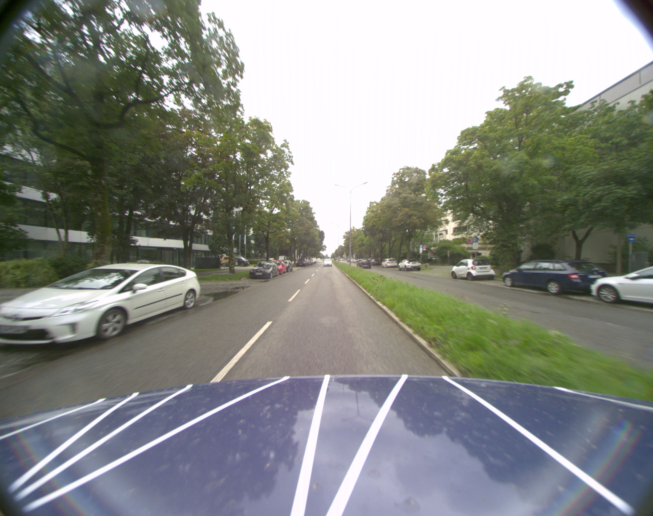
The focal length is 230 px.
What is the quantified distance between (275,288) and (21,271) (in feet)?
39.4

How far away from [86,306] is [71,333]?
1.79 feet

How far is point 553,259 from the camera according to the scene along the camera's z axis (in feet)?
74.4

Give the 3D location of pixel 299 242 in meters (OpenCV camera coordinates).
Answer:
(-6.54, -4.17, 53.18)

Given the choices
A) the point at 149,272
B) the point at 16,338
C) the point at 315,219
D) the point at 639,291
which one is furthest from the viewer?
the point at 315,219

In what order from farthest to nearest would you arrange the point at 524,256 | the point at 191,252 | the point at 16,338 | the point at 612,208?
the point at 524,256
the point at 191,252
the point at 612,208
the point at 16,338

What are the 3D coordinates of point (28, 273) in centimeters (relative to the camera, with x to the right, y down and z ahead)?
(-1446, 64, 1107)

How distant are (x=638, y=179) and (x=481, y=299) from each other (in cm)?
736

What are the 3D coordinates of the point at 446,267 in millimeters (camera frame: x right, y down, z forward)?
(17012, 980, 32763)

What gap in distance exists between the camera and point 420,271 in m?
27.8

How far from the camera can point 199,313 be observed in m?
7.54

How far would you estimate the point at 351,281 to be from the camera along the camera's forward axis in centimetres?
1524

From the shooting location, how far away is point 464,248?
42572 millimetres

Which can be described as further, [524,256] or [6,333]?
[524,256]

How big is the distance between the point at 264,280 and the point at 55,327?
47.2ft

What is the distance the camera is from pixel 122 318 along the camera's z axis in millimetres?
5051

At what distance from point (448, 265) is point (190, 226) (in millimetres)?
37720

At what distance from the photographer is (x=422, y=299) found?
6.49 metres

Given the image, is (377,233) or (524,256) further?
(377,233)

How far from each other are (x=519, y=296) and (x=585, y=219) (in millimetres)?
4977

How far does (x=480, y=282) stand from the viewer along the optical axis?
15588 millimetres

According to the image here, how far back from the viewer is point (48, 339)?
3.97 metres

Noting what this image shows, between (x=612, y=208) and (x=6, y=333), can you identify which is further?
(x=612, y=208)
